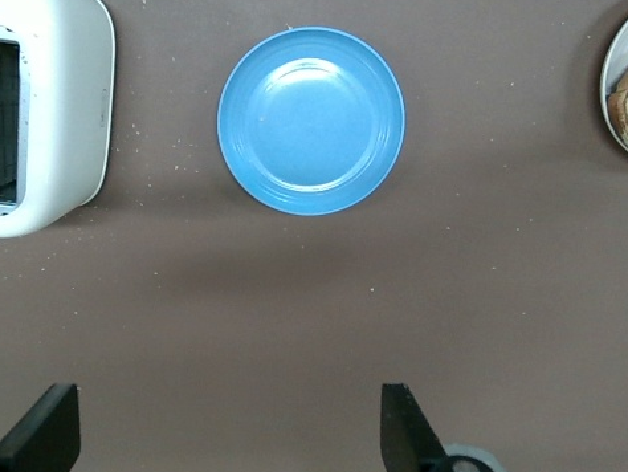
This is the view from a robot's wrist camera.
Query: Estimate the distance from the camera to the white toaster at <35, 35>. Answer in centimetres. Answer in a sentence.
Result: The z-distance from the camera to the white toaster at <35, 35> is 38.7 centimetres.
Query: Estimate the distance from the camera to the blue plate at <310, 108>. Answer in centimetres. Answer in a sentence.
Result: The z-distance from the camera to the blue plate at <310, 108> is 55.8 centimetres.
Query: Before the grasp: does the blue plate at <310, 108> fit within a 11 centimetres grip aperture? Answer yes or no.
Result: No.
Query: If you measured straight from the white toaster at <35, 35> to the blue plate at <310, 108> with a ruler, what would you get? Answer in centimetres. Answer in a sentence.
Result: As the crow flies, the white toaster at <35, 35> to the blue plate at <310, 108> is 28.3 centimetres.
